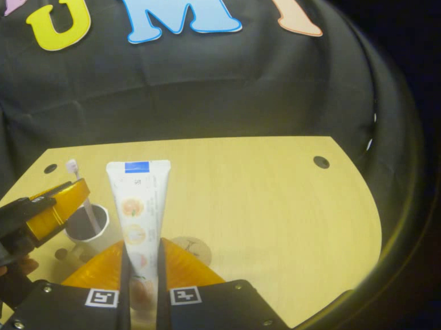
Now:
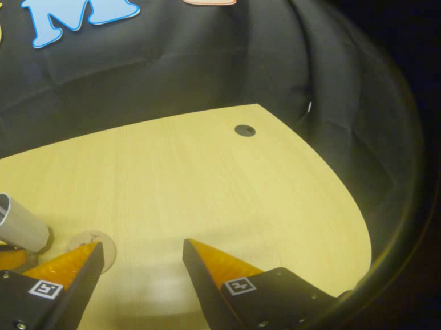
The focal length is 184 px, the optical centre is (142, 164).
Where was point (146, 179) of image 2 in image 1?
[241, 195]
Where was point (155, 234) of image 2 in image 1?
[247, 247]
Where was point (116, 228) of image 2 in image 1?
[213, 238]
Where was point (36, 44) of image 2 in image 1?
[132, 39]
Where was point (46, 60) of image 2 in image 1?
[141, 58]
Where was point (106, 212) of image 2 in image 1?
[203, 221]
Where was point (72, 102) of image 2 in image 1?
[164, 104]
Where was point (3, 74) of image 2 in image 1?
[90, 62]
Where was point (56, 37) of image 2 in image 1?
[154, 37]
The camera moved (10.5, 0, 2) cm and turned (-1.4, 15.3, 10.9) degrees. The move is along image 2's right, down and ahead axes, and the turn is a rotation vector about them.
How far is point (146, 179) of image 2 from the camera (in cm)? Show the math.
In image 1: (241, 195)
Lens distortion: too large to triangulate
Depth by eye ≈ 34.5 cm
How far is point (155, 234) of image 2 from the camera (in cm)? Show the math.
In image 1: (247, 247)
Lens distortion: too large to triangulate
Depth by eye ≈ 25.0 cm
